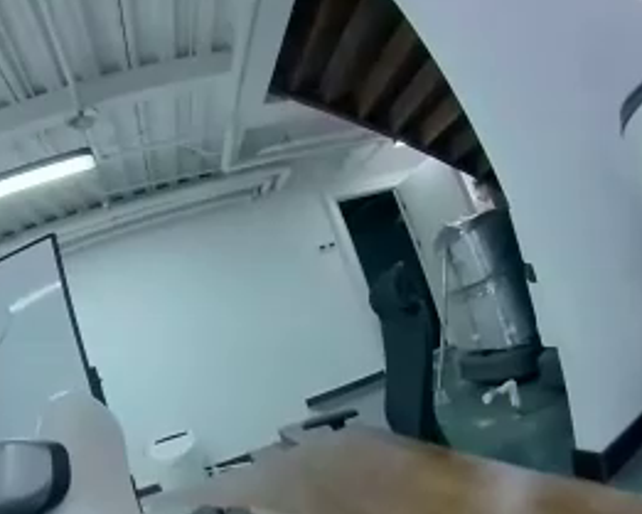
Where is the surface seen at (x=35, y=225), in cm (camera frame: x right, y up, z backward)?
(-275.1, 42.4, -299.7)

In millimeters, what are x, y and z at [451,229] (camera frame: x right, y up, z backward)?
(859, 188, -2520)

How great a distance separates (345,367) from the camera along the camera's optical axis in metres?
3.66

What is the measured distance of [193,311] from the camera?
3273 mm

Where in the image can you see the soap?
[92,448]

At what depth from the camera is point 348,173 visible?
426.4 cm

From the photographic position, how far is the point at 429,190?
13.481ft

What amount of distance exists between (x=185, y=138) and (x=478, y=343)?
2.68 meters

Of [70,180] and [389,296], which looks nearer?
[389,296]

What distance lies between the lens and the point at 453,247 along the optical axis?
2539 millimetres

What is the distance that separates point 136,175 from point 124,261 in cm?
81.9

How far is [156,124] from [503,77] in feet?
7.77

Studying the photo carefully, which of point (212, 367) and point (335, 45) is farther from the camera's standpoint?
point (212, 367)

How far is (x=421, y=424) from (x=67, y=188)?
3234mm

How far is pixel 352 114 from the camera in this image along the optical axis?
2.85 metres

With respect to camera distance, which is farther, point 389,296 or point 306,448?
point 389,296

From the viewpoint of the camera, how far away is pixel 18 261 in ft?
3.85

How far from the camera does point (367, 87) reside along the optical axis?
8.776ft
